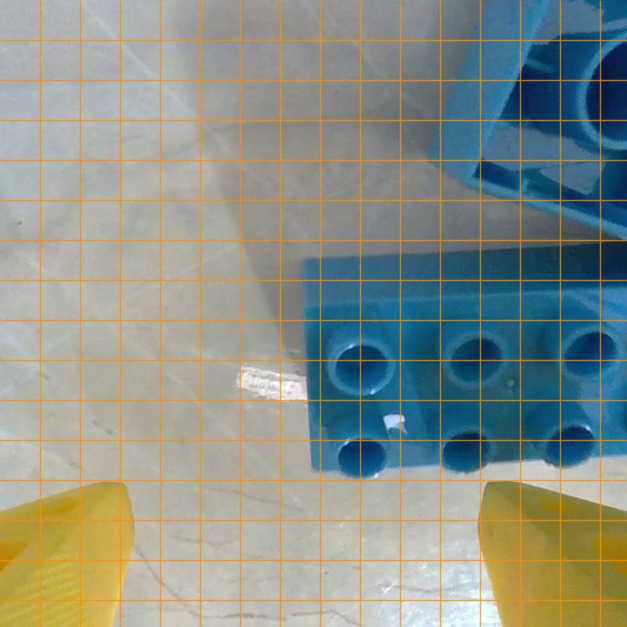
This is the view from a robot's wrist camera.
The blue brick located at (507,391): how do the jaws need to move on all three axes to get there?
Right 31 mm, then up 27 mm, then back 2 mm
